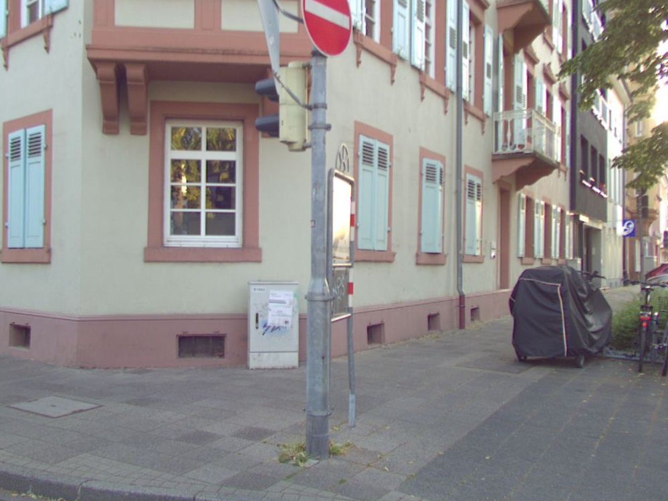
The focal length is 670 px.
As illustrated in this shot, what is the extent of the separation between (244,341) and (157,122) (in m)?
2.86

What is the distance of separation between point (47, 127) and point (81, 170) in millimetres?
1089

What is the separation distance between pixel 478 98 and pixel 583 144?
13.8 meters

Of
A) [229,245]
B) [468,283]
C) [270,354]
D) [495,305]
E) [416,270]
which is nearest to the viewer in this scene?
[270,354]

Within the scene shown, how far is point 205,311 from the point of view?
821 centimetres

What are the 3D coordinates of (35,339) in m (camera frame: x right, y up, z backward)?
(-3.97, -1.15, -8.50)

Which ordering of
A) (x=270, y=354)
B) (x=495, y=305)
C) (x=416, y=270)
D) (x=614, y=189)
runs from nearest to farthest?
(x=270, y=354), (x=416, y=270), (x=495, y=305), (x=614, y=189)

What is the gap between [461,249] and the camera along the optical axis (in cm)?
1316

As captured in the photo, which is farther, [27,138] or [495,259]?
[495,259]

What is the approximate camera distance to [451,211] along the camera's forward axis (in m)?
13.1

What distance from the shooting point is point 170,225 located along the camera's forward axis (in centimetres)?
831

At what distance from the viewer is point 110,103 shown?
25.0 ft

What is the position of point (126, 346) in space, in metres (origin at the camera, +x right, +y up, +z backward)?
(-2.55, -1.14, -7.93)

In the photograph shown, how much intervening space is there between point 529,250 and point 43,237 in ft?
47.0

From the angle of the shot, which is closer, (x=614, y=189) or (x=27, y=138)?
(x=27, y=138)

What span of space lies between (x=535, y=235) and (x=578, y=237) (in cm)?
779

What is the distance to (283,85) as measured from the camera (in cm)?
478

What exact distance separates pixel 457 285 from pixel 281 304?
20.6 ft

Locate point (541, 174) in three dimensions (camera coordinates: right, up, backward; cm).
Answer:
(512, 184, -1731)

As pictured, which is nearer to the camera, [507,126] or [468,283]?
[468,283]

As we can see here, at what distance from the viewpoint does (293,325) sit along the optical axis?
26.1ft

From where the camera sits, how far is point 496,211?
1591cm

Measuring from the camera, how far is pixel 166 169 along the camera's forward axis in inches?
326
